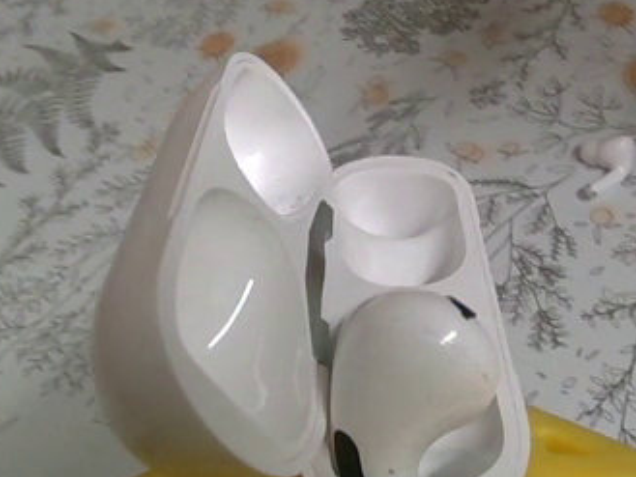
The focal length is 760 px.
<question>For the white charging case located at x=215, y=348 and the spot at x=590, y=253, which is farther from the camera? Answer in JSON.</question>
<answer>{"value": "spot at x=590, y=253"}</answer>
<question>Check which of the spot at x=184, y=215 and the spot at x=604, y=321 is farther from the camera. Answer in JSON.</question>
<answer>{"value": "spot at x=604, y=321"}</answer>
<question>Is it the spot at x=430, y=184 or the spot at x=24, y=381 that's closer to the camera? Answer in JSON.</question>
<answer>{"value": "spot at x=430, y=184"}</answer>
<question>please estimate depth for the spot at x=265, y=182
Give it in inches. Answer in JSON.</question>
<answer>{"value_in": 3.6}</answer>
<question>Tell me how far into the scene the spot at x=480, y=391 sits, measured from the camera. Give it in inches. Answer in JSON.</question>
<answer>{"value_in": 2.6}</answer>
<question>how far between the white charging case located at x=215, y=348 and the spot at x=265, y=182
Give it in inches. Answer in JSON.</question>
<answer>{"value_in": 1.2}</answer>
